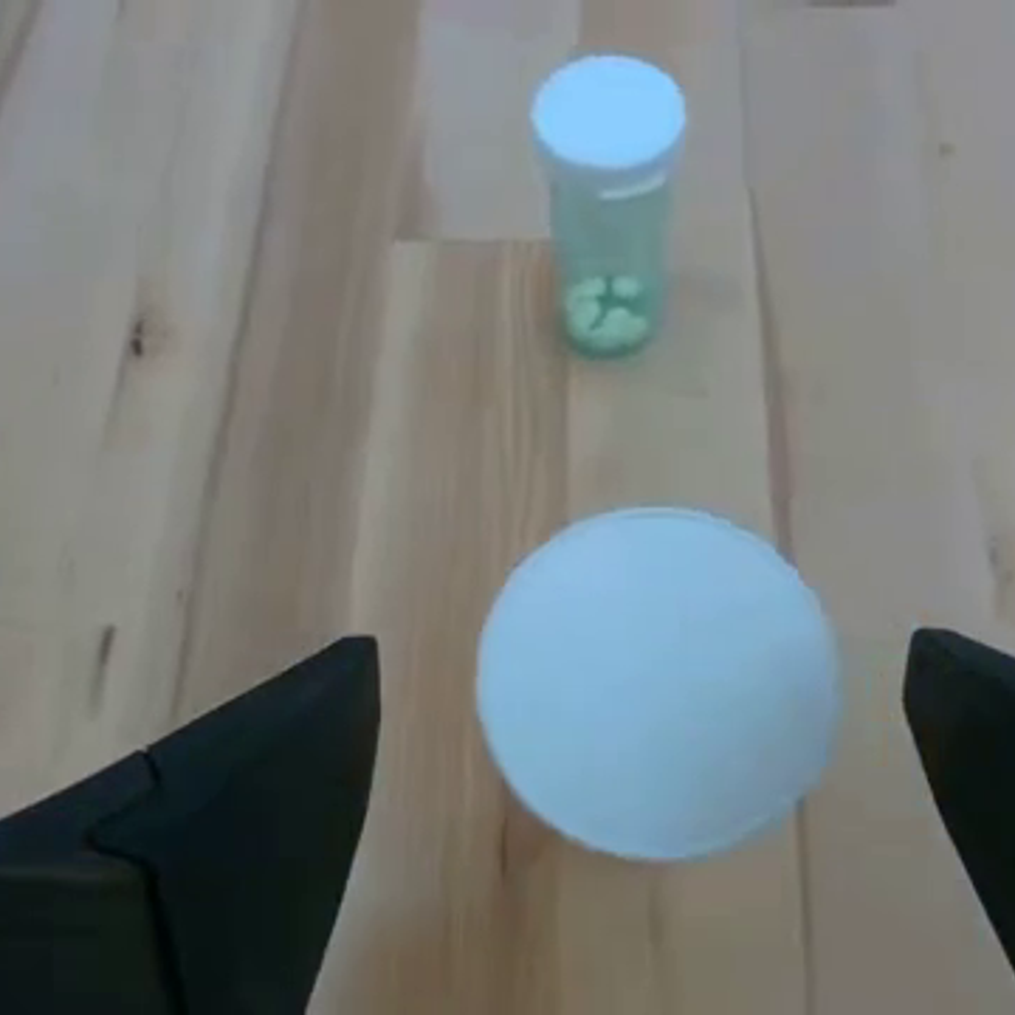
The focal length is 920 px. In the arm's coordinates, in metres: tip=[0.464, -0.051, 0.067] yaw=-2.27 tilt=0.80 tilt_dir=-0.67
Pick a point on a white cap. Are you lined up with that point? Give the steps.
White cap: pixel (655, 678)
Where the gripper would land if it went straight down: (641, 686)
Gap right in the picture ≈ 0.002 m
Gap up in the picture ≈ 0.001 m
Picture right, in the arm's axes = (cos(yaw), sin(yaw)) = (cos(-2.27), sin(-2.27)) = (-0.644, -0.765)
Picture up, in the arm's axes = (-sin(yaw), cos(yaw)) = (0.765, -0.644)
Move = gap right · picture right + gap up · picture up = 0.002 · (-0.644, -0.765) + 0.001 · (0.765, -0.644) = (-0.001, -0.002) m
Target = tip + move = (0.464, -0.051) + (-0.001, -0.002) = (0.463, -0.053) m
Length of the move = √((-0.001)² + (-0.002)²) = 0.002 m
Lined up (within 0.02 m)? 0.002 < 0.02, so yes
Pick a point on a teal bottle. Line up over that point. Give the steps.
Teal bottle: pixel (607, 204)
Where the gripper would land if it went straight down: (641, 686)
Gap right in the picture ≈ -0.002 m
Gap up in the picture ≈ 0.091 m
Picture right, in the arm's axes = (cos(yaw), sin(yaw)) = (cos(-2.27), sin(-2.27)) = (-0.644, -0.765)
Picture up, in the arm's axes = (-sin(yaw), cos(yaw)) = (0.765, -0.644)
Move = gap right · picture right + gap up · picture up = -0.002 · (-0.644, -0.765) + 0.091 · (0.765, -0.644) = (0.071, -0.057) m
Target = tip + move = (0.464, -0.051) + (0.071, -0.057) = (0.535, -0.108) m
Length of the move = √(0.071² + (-0.057)²) = 0.091 m
Lined up already (within 0.02 m)? 0.091 ≥ 0.02, so no
